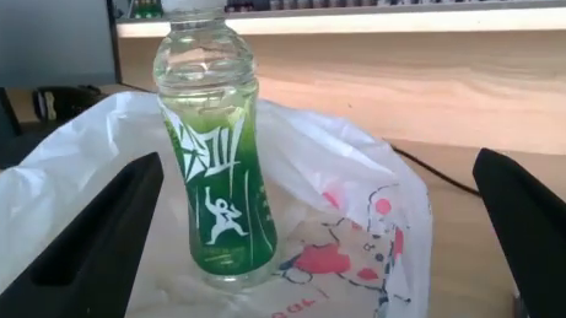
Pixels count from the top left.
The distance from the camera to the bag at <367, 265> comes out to 31.9cm.
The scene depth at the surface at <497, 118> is 52.5cm.
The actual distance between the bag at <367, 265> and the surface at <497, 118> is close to 33.1cm.
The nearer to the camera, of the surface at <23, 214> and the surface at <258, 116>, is the surface at <23, 214>.
